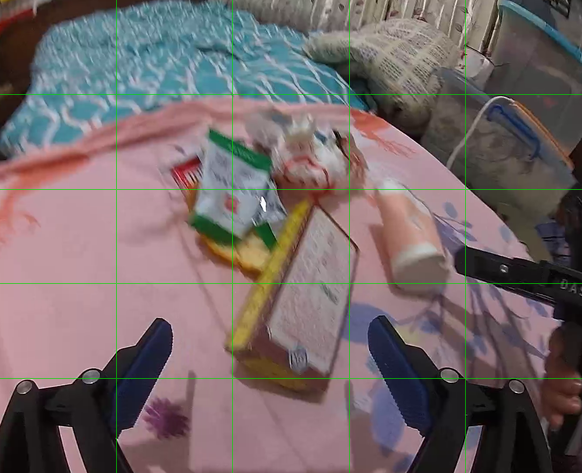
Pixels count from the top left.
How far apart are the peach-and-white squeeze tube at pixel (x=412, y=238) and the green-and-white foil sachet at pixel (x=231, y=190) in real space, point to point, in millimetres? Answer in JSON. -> {"answer_mm": 152}
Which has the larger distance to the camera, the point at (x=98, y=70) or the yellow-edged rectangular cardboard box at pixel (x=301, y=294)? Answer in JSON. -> {"answer": "point at (x=98, y=70)"}
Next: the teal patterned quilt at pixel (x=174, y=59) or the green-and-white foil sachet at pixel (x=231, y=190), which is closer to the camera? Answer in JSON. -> {"answer": "green-and-white foil sachet"}
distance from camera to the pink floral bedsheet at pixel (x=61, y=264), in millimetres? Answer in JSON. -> {"answer_mm": 159}
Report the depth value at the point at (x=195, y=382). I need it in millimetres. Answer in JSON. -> {"answer_mm": 136}
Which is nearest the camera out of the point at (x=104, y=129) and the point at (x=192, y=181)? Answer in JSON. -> {"answer": "point at (x=192, y=181)"}
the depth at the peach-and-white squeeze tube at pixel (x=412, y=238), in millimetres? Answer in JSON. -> {"answer_mm": 204}
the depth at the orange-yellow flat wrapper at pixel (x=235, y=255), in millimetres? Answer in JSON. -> {"answer_mm": 195}
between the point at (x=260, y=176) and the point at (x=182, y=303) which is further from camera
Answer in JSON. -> {"answer": "point at (x=260, y=176)"}
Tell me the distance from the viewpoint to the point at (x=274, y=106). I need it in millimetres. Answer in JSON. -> {"answer_mm": 445}
